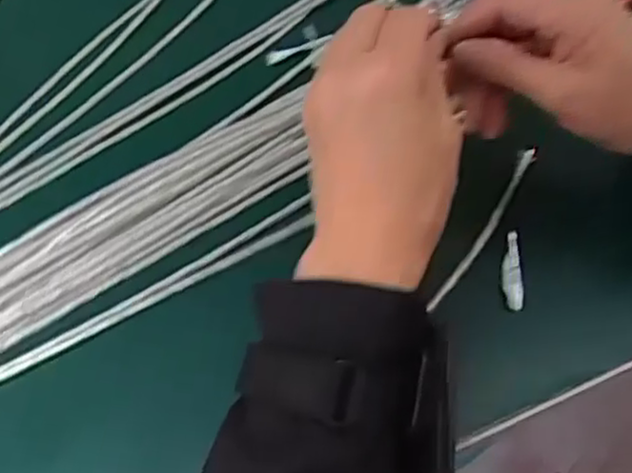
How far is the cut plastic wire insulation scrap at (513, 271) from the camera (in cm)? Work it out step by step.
Edges: (508, 232), (517, 311)
Actual size ≈ 4.3 cm
Size in pixels = sqrt((517 - 508)^2 + (311 - 232)^2) = 80 px
Focal length ≈ 740 px
Distance from the camera = focal length * actual size / size in pixels = 740 * 4.3 / 80 = 39.8 cm
